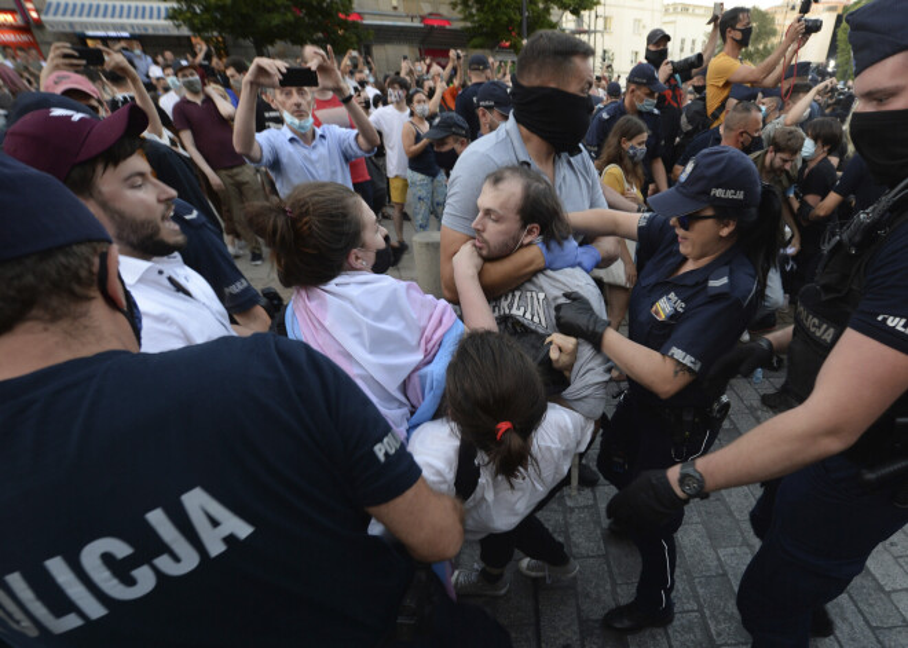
- point-to-point distance the paving stone at (x=874, y=601)–the navy baseball cap at (x=713, y=185): 1.2m.
- depth gap the black shoe at (x=637, y=618) vs the black face mask at (x=131, y=301): 0.5m.
- depth of the white sneaker at (x=478, y=584): 1.6m.
